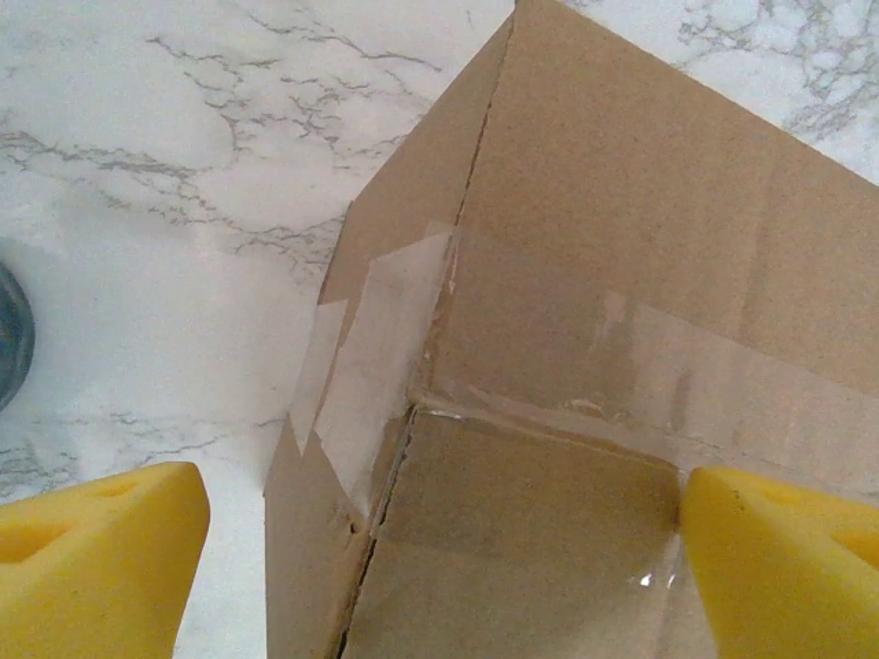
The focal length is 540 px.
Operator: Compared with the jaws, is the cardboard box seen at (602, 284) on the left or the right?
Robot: right
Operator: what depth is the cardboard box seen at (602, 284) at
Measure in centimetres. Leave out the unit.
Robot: 8.5
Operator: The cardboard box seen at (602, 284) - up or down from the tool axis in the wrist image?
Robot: up
